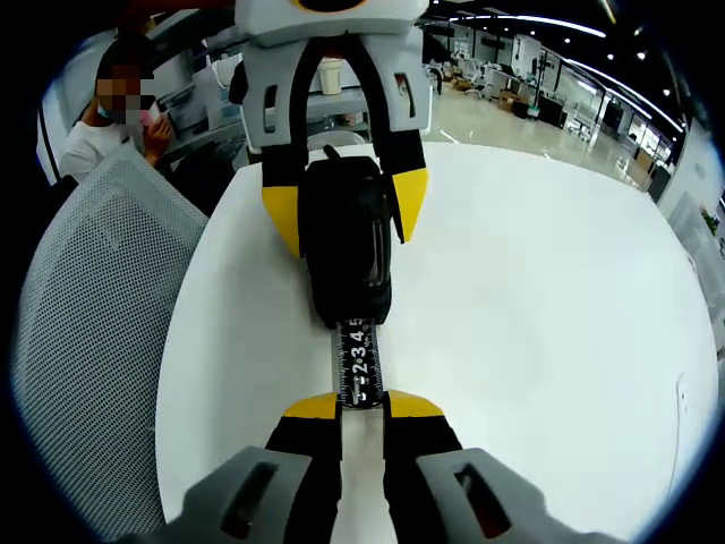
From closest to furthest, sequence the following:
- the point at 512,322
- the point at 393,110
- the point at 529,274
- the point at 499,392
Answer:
1. the point at 393,110
2. the point at 499,392
3. the point at 512,322
4. the point at 529,274

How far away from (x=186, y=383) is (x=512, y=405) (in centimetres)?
23.3

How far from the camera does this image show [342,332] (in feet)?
0.450

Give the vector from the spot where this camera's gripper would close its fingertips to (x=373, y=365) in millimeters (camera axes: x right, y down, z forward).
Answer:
(0, -15, 0)

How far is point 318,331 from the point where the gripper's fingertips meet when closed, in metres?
0.054

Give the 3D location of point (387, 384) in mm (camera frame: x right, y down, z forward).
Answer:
(13, 63, 134)

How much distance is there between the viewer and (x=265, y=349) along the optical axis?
150 mm

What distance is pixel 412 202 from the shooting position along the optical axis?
5.13 inches

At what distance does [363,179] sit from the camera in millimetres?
110

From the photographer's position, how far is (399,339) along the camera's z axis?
0.493 feet

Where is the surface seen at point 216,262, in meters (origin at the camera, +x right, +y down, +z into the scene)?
(-0.143, -0.017, 0.198)

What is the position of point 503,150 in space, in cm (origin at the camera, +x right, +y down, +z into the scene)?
(22.9, -21.7, 30.8)

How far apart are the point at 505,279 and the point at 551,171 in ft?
0.942

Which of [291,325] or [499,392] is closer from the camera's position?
[499,392]

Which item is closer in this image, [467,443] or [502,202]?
[467,443]

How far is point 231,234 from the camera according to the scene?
0.714 ft

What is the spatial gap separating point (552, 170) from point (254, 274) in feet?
1.499

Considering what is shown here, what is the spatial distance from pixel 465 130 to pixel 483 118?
855mm

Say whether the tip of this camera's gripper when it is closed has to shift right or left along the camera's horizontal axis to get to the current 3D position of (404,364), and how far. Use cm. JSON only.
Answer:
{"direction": "right", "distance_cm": 2.0}

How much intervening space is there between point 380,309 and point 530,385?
11.8 centimetres

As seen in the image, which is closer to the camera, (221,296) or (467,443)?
(467,443)

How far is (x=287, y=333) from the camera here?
0.156 m

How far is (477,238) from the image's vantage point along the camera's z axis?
0.196 m

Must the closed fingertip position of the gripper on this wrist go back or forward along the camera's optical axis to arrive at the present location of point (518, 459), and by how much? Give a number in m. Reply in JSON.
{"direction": "back", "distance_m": 0.030}

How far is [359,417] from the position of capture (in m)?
0.124

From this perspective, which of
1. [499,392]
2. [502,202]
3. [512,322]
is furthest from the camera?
[502,202]

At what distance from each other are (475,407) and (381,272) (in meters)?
0.101
